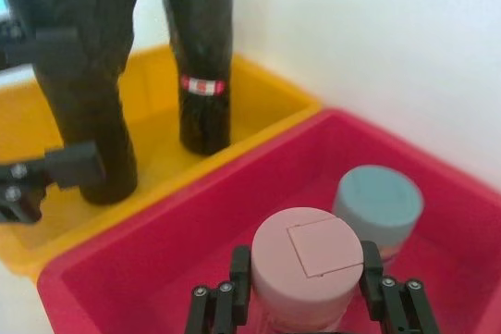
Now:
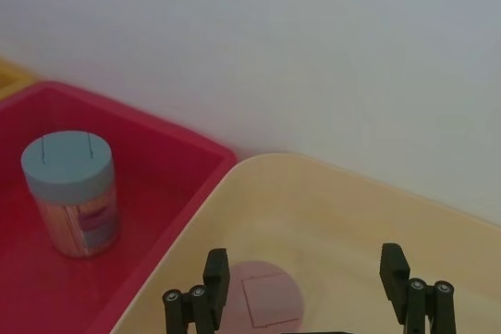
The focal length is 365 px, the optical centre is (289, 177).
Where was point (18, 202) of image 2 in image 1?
hidden
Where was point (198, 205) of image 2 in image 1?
out of view
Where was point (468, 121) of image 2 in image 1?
out of view
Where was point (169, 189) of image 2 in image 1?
[430, 240]
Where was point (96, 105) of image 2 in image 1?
[379, 139]
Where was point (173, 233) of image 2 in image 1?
[496, 315]
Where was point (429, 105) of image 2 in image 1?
out of view
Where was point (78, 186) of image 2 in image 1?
[390, 232]
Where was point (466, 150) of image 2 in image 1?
out of view
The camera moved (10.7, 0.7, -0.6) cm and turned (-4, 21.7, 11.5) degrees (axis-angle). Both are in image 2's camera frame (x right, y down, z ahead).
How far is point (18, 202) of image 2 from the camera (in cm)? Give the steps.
In image 1: hidden, so can't triangulate
Depth ≈ 27.9 cm
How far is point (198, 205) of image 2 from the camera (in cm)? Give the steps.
In image 1: out of view, so can't triangulate
Depth ≈ 23.2 cm
